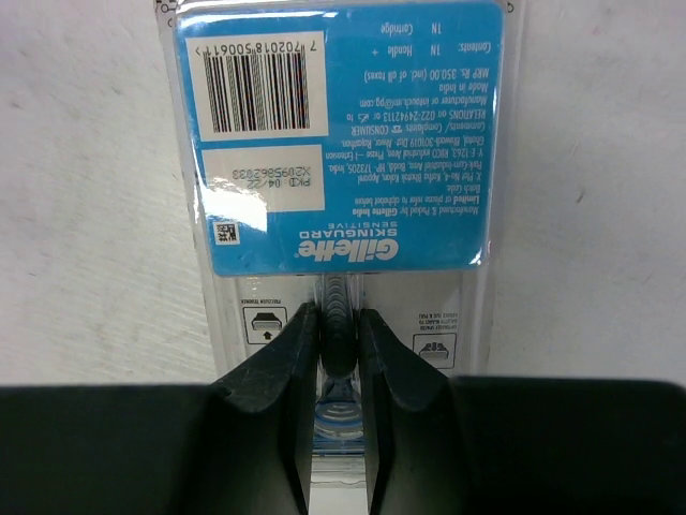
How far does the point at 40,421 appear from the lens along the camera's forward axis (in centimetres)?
3.2

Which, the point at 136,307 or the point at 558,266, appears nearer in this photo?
the point at 558,266

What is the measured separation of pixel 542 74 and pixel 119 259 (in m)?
0.169

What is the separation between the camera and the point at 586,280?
152 mm

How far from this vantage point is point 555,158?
13.9 centimetres

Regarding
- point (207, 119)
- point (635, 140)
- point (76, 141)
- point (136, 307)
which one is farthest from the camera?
point (136, 307)

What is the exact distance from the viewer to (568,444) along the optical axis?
30 mm

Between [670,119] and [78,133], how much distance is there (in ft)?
0.664

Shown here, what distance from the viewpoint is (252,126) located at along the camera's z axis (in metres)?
0.111

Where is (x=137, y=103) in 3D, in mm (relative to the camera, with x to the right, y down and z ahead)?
(-72, -54, 149)

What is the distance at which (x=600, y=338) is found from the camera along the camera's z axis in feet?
0.520

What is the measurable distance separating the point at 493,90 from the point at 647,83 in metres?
0.061

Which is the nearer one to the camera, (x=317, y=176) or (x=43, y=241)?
(x=317, y=176)

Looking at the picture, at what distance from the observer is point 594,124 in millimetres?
134

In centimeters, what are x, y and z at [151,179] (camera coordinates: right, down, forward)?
(-7.1, -2.9, 15.8)

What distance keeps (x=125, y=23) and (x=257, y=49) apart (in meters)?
0.069

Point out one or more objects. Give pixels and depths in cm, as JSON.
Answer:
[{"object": "blue card", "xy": [341, 140], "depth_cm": 11.2}]

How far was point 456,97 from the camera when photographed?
4.21 inches
